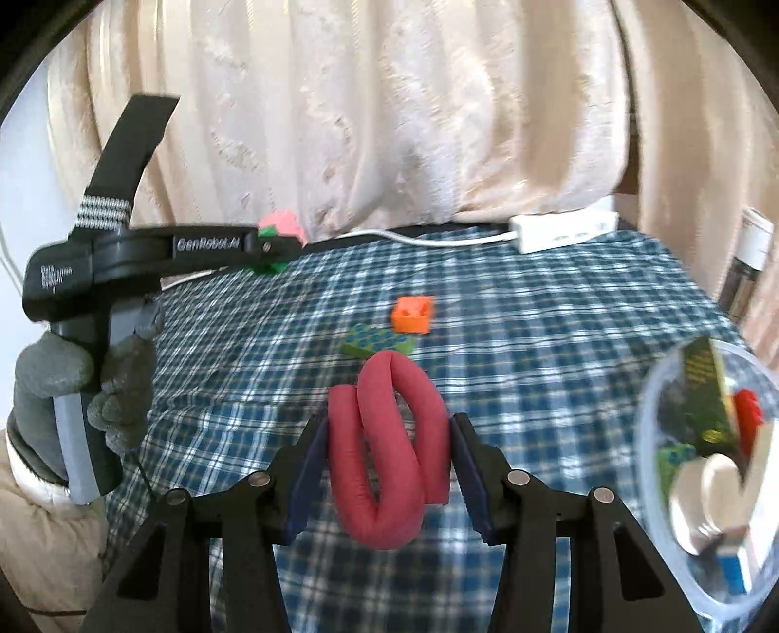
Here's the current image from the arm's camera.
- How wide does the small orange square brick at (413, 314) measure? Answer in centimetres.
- It measures about 3.9 centimetres.
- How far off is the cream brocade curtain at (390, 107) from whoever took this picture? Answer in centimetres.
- Somewhere near 27.8 centimetres.
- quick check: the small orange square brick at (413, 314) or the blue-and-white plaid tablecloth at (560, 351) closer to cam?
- I'd say the blue-and-white plaid tablecloth.
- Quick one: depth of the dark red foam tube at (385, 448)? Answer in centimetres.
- Looks like 10.0 centimetres.
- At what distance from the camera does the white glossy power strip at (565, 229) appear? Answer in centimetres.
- Approximately 33.8 centimetres.
